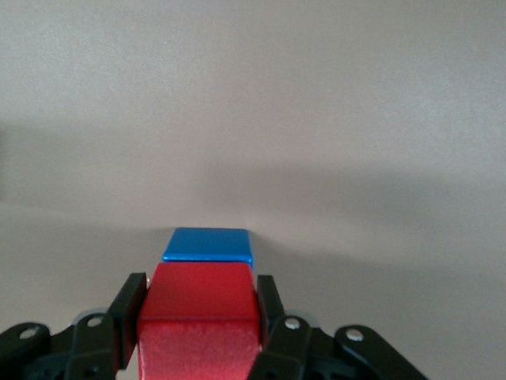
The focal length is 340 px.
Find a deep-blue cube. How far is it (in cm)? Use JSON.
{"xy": [192, 243], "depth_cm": 20.9}
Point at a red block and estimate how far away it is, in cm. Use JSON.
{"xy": [200, 314], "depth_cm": 13.8}
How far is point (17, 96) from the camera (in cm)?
22.2
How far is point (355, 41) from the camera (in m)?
0.212
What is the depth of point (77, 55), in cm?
21.7
